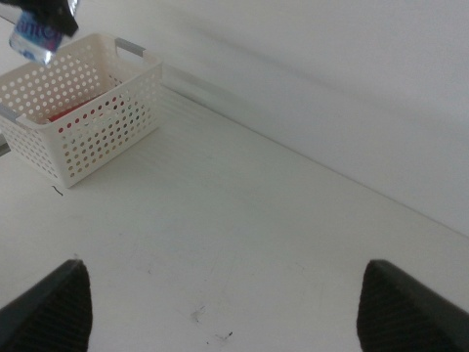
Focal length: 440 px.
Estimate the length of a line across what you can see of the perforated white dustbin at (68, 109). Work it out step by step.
Real size ≈ 30.0 cm
Endpoints: (8, 146), (154, 57)
Size in pixels = √((154 − 8)² + (146 − 57)²) = 171 px
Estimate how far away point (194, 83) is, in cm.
92.8
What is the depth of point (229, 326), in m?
0.573
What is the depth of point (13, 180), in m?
0.773
